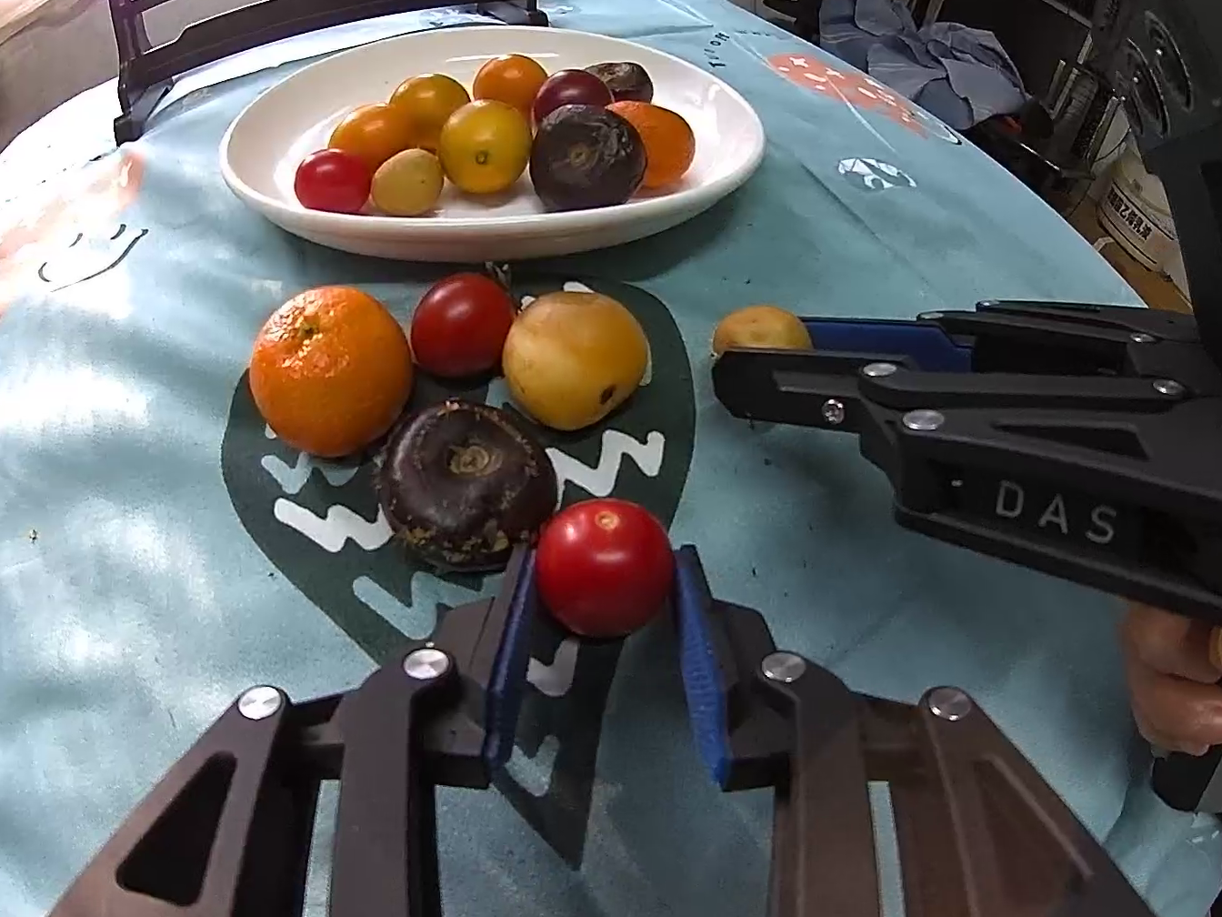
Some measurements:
**Question:** Would the white plate located at column 291, row 122 need to be nudged right or left to be horizontally centred in the image?
**Answer:** right

**Question:** Is the big yellow fruit located at column 574, row 360 too wide to grasp if the fingers open to 20 millimetres?
**Answer:** yep

**Question:** If the robot picked up the big yellow fruit located at column 574, row 360, which horizontal direction would it need to carry it to reach the white plate located at column 291, row 122?
**Answer:** left

**Question:** With the red tomato located at column 604, row 557 as the goal, is the required motion of the white plate located at column 291, row 122 to the left or to the right in the image?
**Answer:** right

**Question:** Horizontally in the photo, is the path from the big yellow fruit located at column 574, row 360 to the small yellow fruit located at column 761, row 327 to the right or to the left?
**Answer:** right

